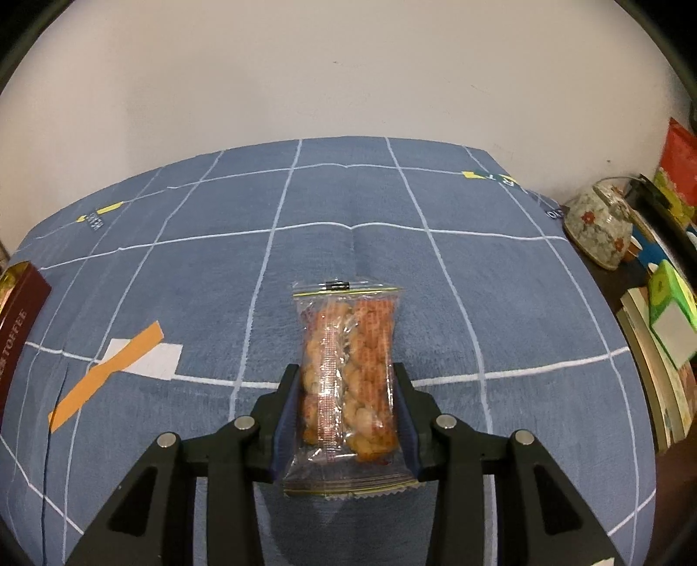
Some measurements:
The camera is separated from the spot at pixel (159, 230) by 21.7 cm.
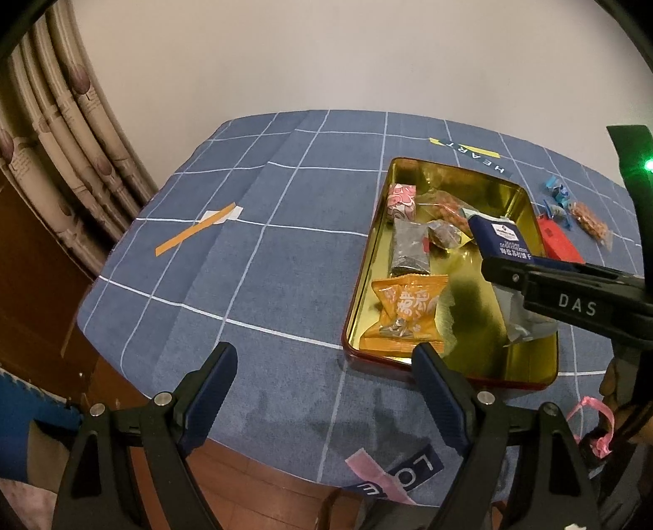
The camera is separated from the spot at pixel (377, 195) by 31.3 cm.
